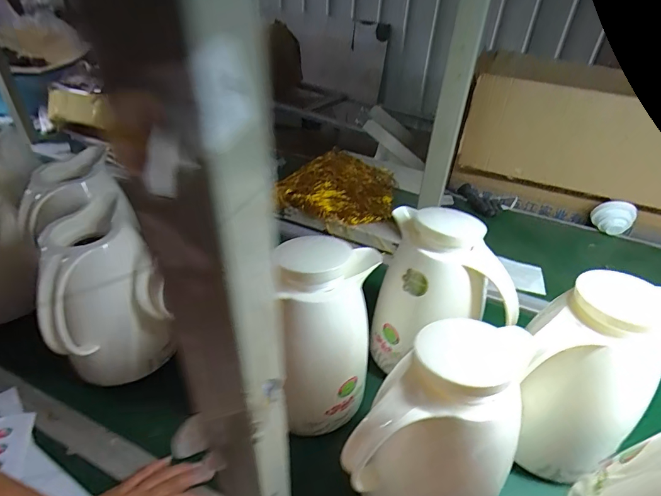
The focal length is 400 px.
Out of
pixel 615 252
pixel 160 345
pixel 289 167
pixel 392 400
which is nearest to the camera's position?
pixel 392 400

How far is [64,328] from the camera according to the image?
501 millimetres

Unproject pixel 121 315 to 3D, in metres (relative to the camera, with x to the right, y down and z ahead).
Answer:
(-0.276, 0.089, 0.528)

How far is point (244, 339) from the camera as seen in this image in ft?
0.558

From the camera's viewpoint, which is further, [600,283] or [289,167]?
[289,167]

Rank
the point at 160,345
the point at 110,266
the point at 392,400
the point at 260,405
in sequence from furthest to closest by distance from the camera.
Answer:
the point at 160,345, the point at 110,266, the point at 392,400, the point at 260,405

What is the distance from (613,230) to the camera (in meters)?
0.961

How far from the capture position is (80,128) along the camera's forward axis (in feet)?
3.666

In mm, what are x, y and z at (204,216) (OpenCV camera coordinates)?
(-39, -10, 124)

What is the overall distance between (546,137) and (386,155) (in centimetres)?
44.8

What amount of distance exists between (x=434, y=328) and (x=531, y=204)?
2.667 ft

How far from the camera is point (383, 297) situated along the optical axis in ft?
1.998

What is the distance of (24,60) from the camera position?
4.435 ft

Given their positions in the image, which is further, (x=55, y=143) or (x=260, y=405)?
(x=55, y=143)

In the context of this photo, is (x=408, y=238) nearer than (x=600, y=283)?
No

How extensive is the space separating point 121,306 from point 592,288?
569mm

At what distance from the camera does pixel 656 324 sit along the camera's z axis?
425 millimetres

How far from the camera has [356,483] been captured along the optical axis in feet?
1.247

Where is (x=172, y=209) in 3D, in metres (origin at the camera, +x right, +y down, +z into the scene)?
(-0.051, -0.013, 0.130)

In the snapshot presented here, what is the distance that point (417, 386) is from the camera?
35.2 centimetres

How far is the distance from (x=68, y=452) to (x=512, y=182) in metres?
1.064

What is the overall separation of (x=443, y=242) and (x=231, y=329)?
382 millimetres

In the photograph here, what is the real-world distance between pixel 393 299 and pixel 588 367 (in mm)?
239
